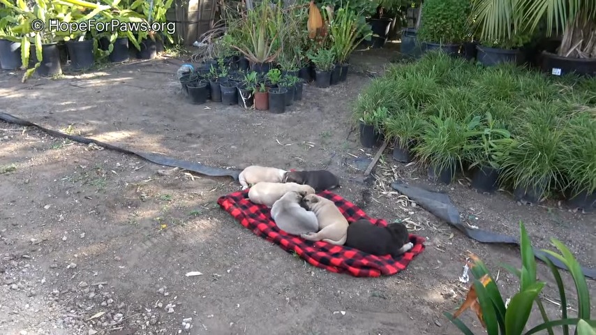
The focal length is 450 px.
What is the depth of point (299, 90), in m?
5.320
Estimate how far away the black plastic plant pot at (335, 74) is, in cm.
593.0
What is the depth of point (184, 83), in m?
5.336
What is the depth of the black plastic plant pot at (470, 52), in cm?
600.8
